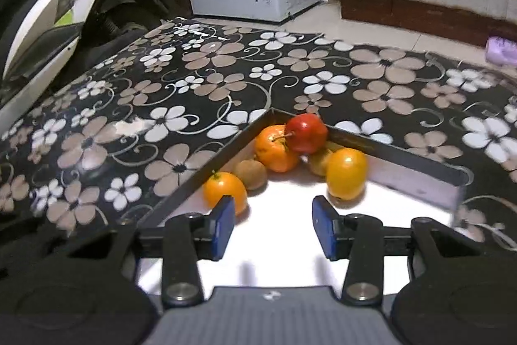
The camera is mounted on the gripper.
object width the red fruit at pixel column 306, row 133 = 0.032 m
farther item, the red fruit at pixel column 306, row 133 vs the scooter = The scooter
